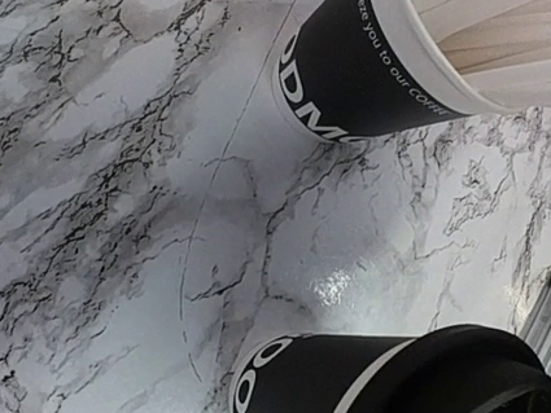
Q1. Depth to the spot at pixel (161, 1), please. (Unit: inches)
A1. Approx. 7.8 in.

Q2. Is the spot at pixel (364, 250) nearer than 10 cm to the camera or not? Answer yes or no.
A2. No.

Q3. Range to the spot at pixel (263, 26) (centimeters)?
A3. Approx. 22.3 cm.

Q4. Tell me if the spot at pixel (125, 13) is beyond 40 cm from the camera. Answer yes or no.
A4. No.

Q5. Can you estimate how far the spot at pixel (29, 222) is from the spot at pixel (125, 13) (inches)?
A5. Approx. 4.1 in.

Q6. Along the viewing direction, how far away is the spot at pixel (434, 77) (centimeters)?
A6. Approx. 13.1 cm.

